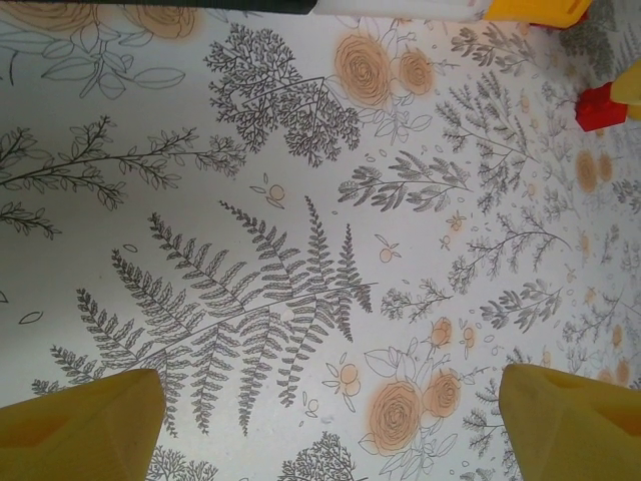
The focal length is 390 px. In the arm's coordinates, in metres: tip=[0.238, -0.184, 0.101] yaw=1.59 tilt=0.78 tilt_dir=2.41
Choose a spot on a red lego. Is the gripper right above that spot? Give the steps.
Red lego: pixel (597, 112)
Spot straight below the gripper: (216, 338)
Gap right in the picture ~ 0.330 m
Gap up in the picture ~ 0.165 m
Picture right, in the arm's axes = (cos(yaw), sin(yaw)) = (cos(1.59), sin(1.59)) = (-0.019, 1.000)
Picture up, in the arm's axes = (-sin(yaw), cos(yaw)) = (-1.000, -0.019)
Move = gap right * picture right + gap up * picture up = 0.330 * (-0.019, 1.000) + 0.165 * (-1.000, -0.019) = (-0.171, 0.327) m
Goal = tip + move = (0.238, -0.184) + (-0.171, 0.327) = (0.067, 0.143) m
Distance to move = sqrt((-0.171)**2 + 0.327**2) = 0.369 m
Lined up (within 0.02 m)? 0.369 >= 0.02, so no
